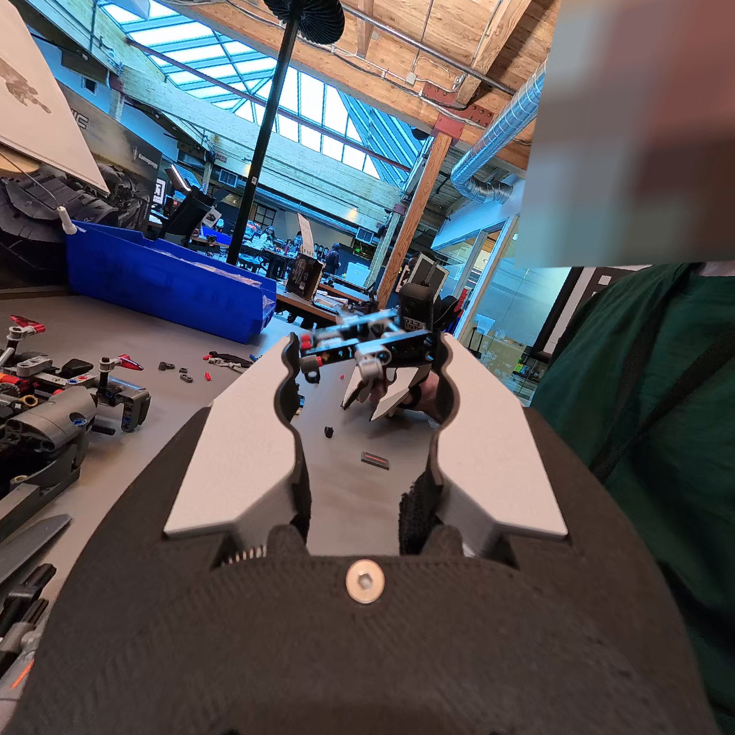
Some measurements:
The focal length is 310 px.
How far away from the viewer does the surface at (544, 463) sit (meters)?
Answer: 0.073 m
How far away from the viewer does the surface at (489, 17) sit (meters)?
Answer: 2.773 m
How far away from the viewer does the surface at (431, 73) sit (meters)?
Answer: 3.559 m
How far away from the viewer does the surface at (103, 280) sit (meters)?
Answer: 0.467 m
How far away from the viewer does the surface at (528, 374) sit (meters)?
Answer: 4.546 m
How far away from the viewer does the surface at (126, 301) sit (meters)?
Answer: 0.485 m
